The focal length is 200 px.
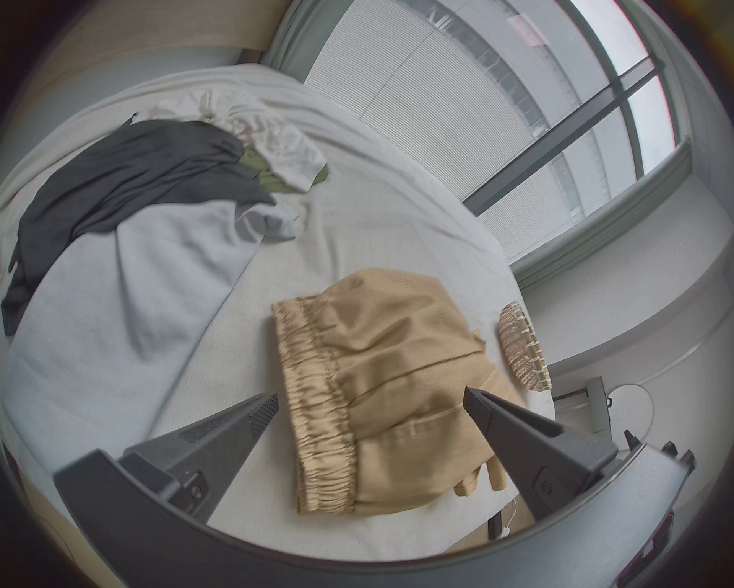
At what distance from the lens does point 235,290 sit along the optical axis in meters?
0.174

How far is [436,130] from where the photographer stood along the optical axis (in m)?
0.912

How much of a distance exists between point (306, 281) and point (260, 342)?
88 millimetres

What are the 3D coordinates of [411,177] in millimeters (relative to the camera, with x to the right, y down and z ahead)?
(165, -442, 672)

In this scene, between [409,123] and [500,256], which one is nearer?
[409,123]

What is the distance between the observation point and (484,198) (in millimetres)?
1153

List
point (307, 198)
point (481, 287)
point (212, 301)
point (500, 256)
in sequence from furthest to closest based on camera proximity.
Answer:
point (500, 256), point (481, 287), point (307, 198), point (212, 301)

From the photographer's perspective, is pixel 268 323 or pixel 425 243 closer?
pixel 268 323

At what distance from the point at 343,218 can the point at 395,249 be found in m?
0.114

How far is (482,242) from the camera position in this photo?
2.991 feet

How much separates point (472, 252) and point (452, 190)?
0.798 m

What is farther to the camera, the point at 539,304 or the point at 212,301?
the point at 539,304

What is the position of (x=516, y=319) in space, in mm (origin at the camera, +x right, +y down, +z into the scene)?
(370, 61, 418)

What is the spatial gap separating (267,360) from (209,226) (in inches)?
5.71

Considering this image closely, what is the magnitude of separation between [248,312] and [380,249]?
0.236 metres

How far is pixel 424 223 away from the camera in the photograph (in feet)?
1.695

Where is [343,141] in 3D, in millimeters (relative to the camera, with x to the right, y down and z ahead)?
(-71, -445, 484)

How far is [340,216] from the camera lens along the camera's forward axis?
12.53 inches

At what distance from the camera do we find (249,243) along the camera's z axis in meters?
0.196

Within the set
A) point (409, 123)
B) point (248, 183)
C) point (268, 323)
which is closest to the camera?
point (268, 323)

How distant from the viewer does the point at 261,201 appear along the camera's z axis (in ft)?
0.675

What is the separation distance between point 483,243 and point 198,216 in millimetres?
1096

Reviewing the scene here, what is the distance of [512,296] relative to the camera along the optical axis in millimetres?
816
